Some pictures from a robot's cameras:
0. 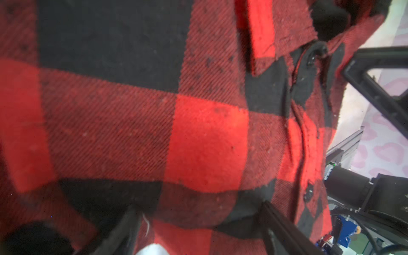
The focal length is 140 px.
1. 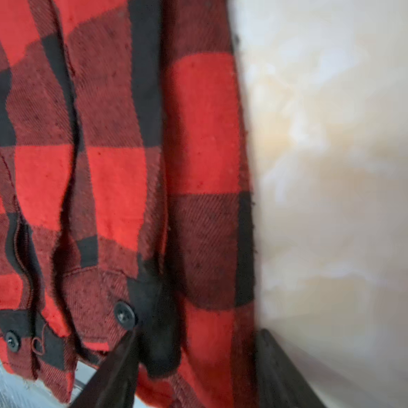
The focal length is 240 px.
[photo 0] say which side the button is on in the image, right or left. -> right
